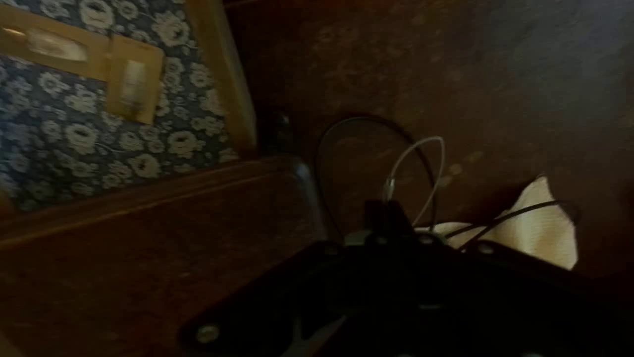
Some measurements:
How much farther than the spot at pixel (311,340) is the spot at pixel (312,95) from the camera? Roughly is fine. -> 22 cm
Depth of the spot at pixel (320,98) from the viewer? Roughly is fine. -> 33 cm
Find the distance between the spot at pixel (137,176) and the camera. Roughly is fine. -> 30 cm
